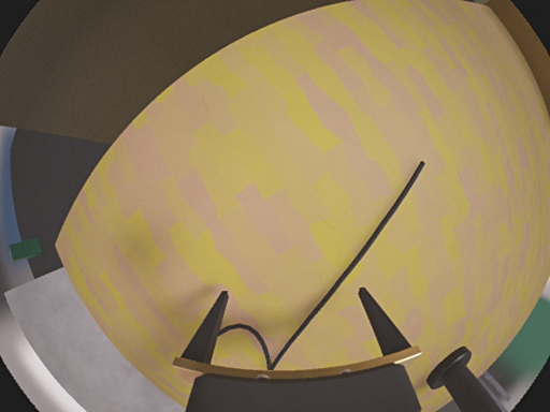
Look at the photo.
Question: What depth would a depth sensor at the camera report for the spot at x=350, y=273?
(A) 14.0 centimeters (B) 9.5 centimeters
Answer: A

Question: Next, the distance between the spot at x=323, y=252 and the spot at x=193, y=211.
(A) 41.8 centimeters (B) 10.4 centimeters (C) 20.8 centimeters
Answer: B

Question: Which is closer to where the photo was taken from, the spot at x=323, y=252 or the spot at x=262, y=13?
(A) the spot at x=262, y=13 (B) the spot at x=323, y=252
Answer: B

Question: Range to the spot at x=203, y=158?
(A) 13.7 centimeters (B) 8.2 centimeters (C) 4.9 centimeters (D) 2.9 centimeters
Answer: A

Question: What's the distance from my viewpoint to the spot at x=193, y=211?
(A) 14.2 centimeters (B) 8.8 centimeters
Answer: A

